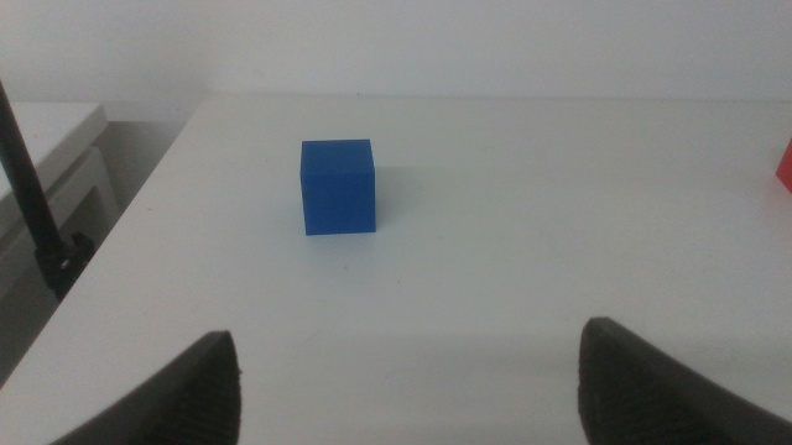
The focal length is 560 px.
For a 20 millimeters opening, is the blue cube at pixel x=337, y=186 narrow enough?
1. Yes
2. No
-> 2
How far back from the lens is the dark rod at pixel x=30, y=186?
1. 428 millimeters
2. 66 millimeters
3. 123 millimeters
4. 230 millimeters
-> 1
